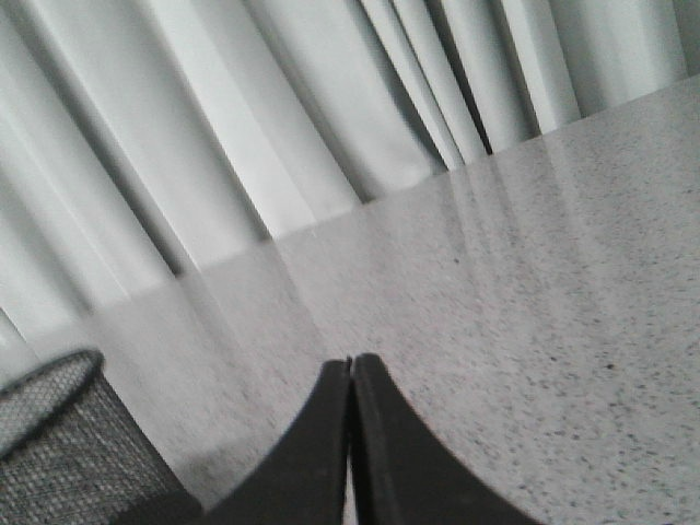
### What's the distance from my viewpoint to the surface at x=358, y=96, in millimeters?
643 millimeters

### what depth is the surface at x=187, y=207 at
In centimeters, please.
68.8 centimeters

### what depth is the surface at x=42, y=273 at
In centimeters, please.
75.9 centimeters

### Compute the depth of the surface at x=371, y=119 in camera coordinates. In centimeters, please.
65.2 centimeters

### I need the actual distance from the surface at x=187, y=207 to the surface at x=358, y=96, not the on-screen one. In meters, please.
0.257 meters

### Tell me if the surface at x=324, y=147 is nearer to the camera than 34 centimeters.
nope

